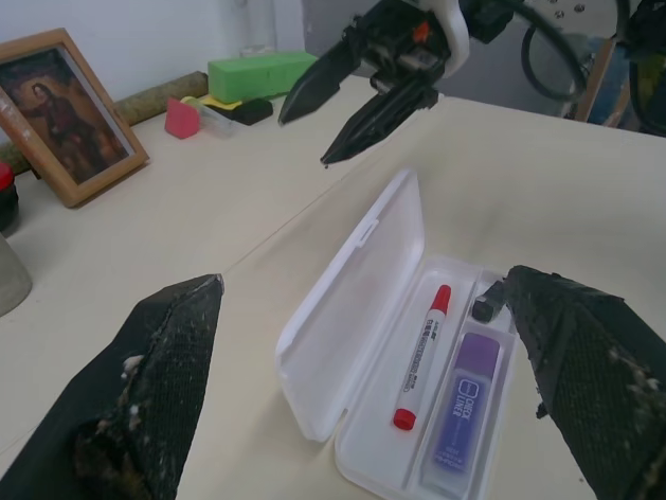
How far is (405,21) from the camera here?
9.76 inches

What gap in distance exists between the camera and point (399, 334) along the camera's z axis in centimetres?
32.6

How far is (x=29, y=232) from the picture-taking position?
1.490 ft

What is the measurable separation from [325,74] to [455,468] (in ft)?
0.817

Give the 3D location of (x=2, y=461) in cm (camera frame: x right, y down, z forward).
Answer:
(-21.8, 14.0, 27.4)

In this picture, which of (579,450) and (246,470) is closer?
(579,450)

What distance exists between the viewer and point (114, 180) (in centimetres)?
52.8

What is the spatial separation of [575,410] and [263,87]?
769 mm

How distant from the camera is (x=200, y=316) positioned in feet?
0.284

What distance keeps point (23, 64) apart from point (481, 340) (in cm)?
58.4

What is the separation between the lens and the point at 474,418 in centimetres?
25.4

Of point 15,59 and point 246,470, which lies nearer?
point 246,470

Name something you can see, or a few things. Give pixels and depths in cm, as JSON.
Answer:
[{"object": "marker", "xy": [421, 354], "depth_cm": 30.9}]

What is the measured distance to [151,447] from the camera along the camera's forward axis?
0.203 ft

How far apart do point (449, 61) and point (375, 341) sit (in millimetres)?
201

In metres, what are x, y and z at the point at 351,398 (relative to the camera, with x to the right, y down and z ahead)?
(0.013, 0.102, 0.287)

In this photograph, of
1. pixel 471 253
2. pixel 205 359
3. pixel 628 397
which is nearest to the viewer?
pixel 628 397

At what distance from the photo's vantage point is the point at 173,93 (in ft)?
2.494
